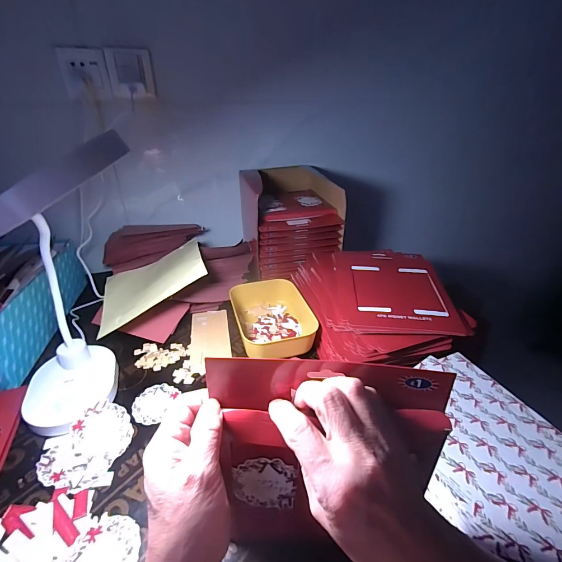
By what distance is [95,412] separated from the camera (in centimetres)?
43.7

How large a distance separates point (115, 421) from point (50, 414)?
0.324 feet

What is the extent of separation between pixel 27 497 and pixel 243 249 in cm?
57.1

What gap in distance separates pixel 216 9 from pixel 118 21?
213mm

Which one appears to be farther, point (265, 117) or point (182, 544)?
point (265, 117)

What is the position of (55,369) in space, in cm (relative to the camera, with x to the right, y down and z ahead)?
(-35.8, 14.1, 49.5)

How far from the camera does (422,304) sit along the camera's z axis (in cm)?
57.2

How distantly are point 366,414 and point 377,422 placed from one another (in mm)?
13

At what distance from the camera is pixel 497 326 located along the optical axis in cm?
167.3

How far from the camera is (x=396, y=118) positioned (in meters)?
1.105

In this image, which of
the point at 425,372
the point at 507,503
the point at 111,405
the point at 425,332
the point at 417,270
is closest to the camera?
the point at 425,372

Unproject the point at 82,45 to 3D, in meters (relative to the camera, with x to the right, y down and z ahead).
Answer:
(-0.396, -0.469, 0.621)

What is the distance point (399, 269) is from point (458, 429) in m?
0.339

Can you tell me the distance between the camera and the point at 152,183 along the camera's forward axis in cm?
80.2

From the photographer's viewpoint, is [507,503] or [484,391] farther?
[484,391]

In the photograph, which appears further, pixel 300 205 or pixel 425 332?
pixel 300 205

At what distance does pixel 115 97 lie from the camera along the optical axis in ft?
2.203

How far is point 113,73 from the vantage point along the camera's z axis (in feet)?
2.144

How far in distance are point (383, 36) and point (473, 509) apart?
4.005ft

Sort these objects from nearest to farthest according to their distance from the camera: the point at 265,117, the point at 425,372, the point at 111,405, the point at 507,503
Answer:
the point at 425,372 < the point at 507,503 < the point at 111,405 < the point at 265,117

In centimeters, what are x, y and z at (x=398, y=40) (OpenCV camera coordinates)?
(37.1, -76.1, 98.7)

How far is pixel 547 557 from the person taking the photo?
291 mm

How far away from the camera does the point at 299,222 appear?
0.714 meters
